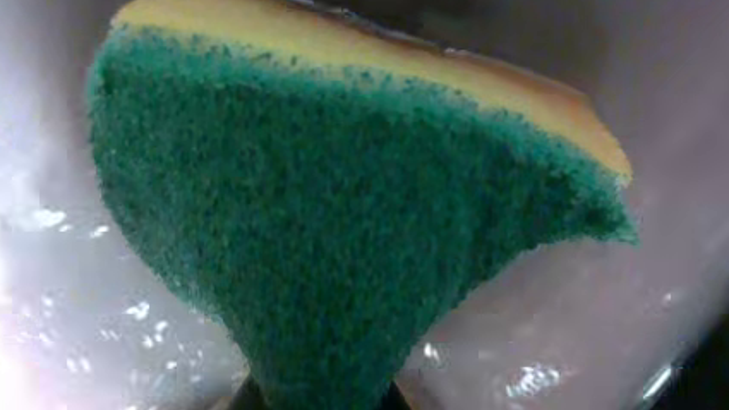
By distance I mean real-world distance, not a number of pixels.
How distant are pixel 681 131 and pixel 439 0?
0.04 metres

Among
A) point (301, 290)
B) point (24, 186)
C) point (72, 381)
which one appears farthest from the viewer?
point (72, 381)

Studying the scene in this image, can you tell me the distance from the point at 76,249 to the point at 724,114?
107mm

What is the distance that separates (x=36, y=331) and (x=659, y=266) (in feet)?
0.38

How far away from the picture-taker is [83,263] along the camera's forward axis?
0.09m

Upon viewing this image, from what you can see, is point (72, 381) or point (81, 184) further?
point (72, 381)

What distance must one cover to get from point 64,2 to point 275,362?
0.06 metres

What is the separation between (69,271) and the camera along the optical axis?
0.10 metres

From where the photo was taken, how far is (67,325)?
101mm

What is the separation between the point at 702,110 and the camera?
0.292 ft

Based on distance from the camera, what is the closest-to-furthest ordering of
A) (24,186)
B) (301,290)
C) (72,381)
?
1. (301,290)
2. (24,186)
3. (72,381)

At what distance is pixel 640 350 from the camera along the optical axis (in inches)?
4.51

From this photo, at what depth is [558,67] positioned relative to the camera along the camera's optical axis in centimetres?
8.3

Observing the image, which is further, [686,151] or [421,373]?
[421,373]

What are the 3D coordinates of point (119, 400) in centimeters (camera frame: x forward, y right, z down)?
(11.1, -5.0, 4.0)

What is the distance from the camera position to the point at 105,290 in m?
0.10

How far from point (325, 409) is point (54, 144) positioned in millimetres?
57

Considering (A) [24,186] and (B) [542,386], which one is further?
(B) [542,386]

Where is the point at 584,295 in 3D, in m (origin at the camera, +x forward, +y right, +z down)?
(0.106, 0.040, 0.017)

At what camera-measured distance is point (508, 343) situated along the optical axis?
0.362 feet

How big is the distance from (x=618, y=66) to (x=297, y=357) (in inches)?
2.42

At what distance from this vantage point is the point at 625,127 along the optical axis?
0.292 feet

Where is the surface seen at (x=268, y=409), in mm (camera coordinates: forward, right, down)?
(72, -13, 26)
